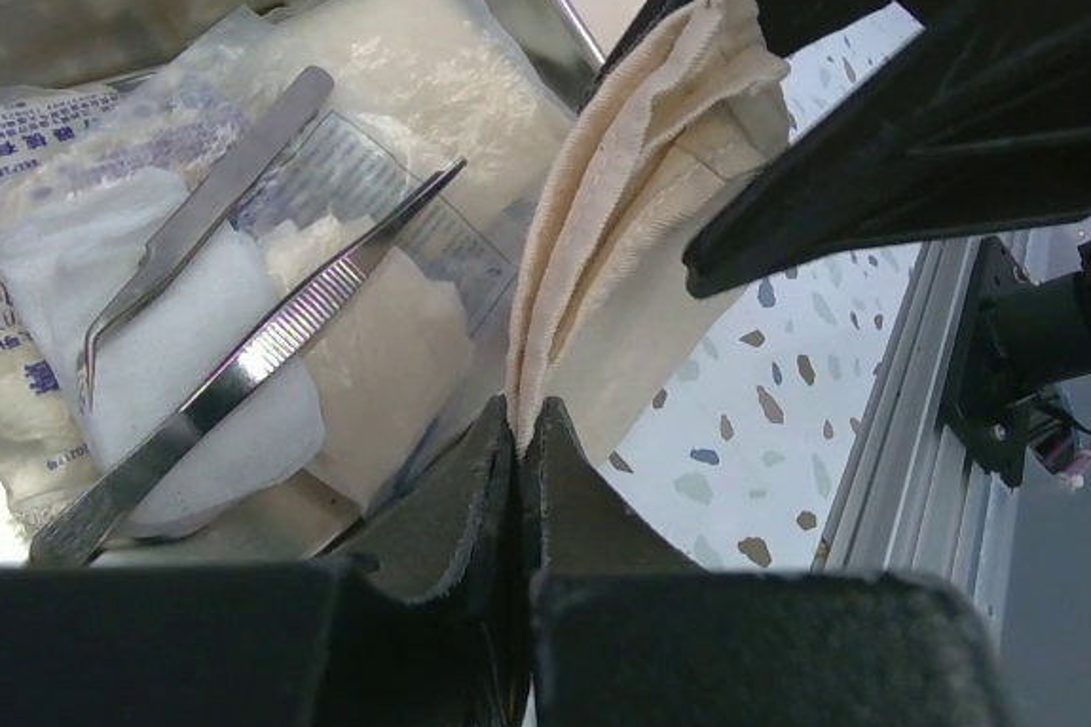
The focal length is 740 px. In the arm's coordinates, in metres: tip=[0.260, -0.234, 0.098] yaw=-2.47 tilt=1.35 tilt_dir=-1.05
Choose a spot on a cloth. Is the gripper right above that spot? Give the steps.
Cloth: pixel (63, 259)
Going straight down, the gripper lands at: (386, 475)
Gap right in the picture ≈ -0.087 m
Gap up in the picture ≈ 0.032 m
Picture right, in the arm's axes = (cos(yaw), sin(yaw)) = (cos(-2.47), sin(-2.47)) = (-0.783, -0.622)
Picture up, in the arm's axes = (-sin(yaw), cos(yaw)) = (0.622, -0.783)
Move = gap right × picture right + gap up × picture up = -0.087 × (-0.783, -0.622) + 0.032 × (0.622, -0.783) = (0.088, 0.029) m
Goal = tip + move = (0.260, -0.234) + (0.088, 0.029) = (0.348, -0.205) m
Length of the move = √(0.088² + 0.029²) = 0.093 m
Lined up (within 0.02 m)? 0.093 ≥ 0.02, so no
